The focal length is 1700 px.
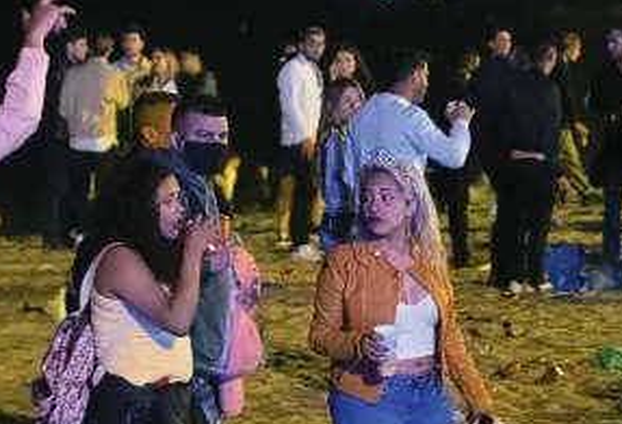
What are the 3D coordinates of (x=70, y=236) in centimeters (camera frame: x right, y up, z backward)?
(-227, -24, -1610)

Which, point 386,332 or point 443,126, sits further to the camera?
point 443,126

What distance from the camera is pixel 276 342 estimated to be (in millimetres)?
11253

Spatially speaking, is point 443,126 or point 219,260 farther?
point 443,126

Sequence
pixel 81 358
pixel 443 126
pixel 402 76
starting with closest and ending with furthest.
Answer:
pixel 81 358
pixel 402 76
pixel 443 126

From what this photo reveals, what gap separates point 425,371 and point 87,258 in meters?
1.19

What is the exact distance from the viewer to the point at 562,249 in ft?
43.3

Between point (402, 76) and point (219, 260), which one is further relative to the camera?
point (402, 76)

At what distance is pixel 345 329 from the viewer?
18.5 feet

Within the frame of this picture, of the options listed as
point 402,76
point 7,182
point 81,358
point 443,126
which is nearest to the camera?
point 81,358

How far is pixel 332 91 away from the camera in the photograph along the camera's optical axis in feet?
32.8

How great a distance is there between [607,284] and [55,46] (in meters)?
9.36

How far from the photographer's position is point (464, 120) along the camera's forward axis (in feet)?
27.0

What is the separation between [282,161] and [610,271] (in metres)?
3.31

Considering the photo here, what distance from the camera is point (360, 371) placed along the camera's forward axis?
555 centimetres

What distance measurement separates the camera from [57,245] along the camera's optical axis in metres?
16.0

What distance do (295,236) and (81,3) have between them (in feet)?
88.3

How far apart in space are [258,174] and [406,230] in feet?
56.7

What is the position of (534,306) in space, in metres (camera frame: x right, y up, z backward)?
(1.64, -0.69, -12.43)

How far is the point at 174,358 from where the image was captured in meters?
5.27

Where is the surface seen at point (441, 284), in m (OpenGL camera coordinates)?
(0.43, -0.24, -5.66)

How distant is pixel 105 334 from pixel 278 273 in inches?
352

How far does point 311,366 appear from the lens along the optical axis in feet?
34.5
